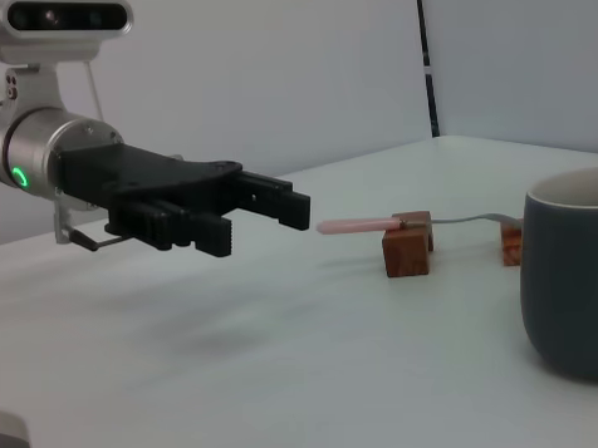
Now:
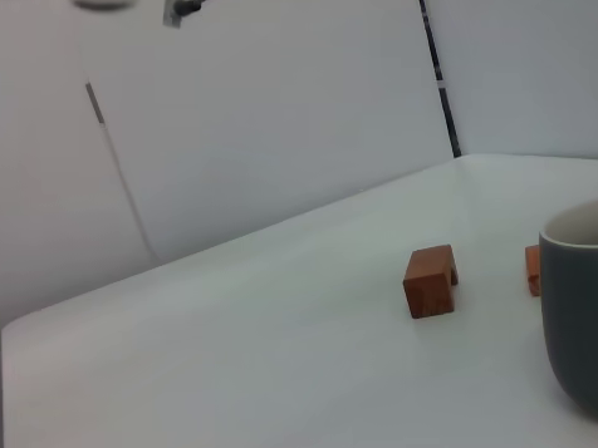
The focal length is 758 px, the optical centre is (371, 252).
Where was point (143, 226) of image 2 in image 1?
hidden
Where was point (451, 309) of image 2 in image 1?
[426, 272]
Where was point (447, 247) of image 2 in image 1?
[426, 213]
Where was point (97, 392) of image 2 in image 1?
[67, 322]
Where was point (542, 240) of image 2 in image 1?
[529, 200]
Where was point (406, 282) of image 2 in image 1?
[385, 241]
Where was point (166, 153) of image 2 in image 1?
[147, 100]
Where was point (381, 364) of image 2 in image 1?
[356, 315]
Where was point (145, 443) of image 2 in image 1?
[118, 370]
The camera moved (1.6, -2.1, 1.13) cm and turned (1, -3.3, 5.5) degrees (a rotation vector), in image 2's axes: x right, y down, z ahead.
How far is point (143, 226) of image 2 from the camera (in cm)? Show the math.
Same point in image 1: hidden, so can't triangulate
Depth ≈ 85.9 cm
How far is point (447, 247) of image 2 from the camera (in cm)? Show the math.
Same point in image 1: (426, 213)
Lens distortion: small
Without the rotation = (426, 213) rotated by (-1, 3.3, -5.5) degrees = (467, 219)
Disparity in y = 219 − 247 = -28 px
Pixels from centre = 219 − 252 = -33 px
Depth = (focal length × move down − pixels from centre × move ahead) ÷ disparity = (758 × (-2.1) − (-33) × 1.13) ÷ (-28) = (-1591.8 − (-37.29)) ÷ (-28) = -1554.51 ÷ (-28) = 55.5 cm
